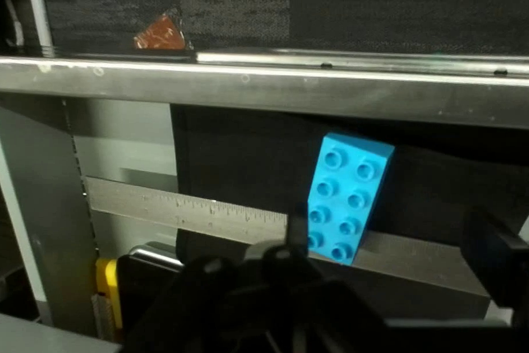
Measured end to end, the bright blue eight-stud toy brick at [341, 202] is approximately 68 millimeters.
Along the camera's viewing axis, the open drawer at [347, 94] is 179 millimeters out.
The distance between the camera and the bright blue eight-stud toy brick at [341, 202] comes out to 224 millimeters.
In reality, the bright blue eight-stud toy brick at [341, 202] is 35 millimeters wide.
